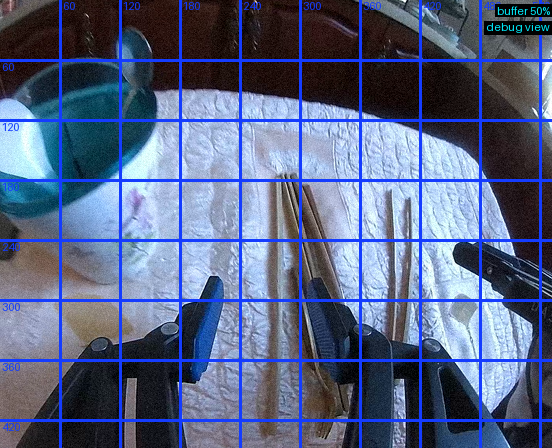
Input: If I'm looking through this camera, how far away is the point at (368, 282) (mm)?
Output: 214 millimetres
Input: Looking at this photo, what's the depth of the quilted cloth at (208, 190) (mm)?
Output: 230 millimetres
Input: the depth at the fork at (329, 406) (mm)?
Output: 143 millimetres
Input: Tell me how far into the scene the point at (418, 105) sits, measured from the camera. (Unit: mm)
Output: 737 millimetres
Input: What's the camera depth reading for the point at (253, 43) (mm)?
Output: 503 millimetres
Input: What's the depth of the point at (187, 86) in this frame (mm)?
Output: 570 millimetres
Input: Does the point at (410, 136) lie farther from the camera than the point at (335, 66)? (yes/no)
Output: no
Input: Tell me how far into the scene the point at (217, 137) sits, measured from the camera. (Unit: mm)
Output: 249 millimetres
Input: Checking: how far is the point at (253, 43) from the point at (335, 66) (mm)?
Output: 253 millimetres
